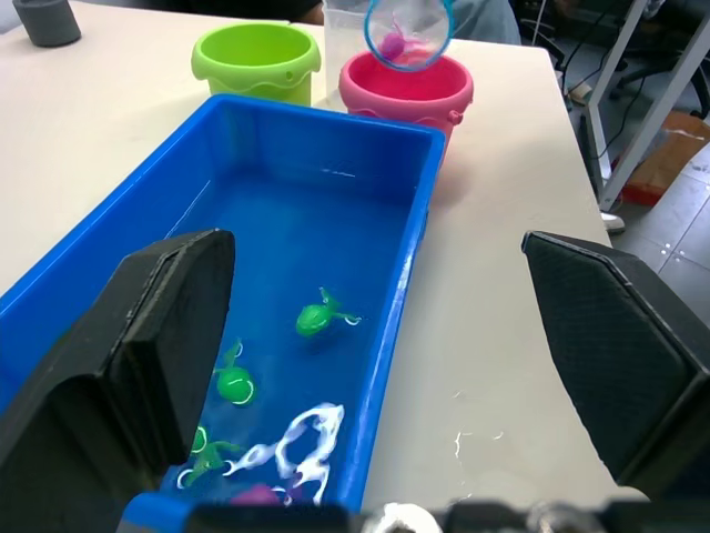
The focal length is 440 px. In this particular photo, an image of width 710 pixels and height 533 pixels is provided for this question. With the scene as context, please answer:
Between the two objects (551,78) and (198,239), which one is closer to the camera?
(198,239)

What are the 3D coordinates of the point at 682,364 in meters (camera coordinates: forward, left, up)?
(0.057, -0.044, -0.013)

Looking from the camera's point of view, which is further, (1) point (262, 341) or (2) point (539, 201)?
(2) point (539, 201)

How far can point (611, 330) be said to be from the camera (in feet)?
0.23

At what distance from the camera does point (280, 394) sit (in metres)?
0.24

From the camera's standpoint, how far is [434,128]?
326 mm

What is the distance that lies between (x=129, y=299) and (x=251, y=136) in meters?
0.33

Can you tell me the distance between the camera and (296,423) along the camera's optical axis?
9.14 inches

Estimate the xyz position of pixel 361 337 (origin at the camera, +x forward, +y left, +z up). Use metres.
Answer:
(0.272, -0.004, -0.045)

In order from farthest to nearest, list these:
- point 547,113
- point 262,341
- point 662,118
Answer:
point 662,118 > point 547,113 > point 262,341

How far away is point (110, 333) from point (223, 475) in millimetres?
183

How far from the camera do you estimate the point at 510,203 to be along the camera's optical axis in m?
0.39

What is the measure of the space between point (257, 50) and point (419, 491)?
1.371ft

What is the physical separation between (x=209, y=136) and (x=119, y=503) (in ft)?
1.05

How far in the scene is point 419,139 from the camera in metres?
0.33

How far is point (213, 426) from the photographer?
0.23 meters

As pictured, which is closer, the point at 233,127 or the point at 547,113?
the point at 233,127

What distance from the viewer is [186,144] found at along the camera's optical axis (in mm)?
317

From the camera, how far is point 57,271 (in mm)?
224

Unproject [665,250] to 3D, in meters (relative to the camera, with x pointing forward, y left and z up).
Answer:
(1.309, -0.946, 0.041)

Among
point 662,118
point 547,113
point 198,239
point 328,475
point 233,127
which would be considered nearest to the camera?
point 198,239

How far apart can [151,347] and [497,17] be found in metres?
1.16

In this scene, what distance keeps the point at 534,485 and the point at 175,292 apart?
23.1 cm
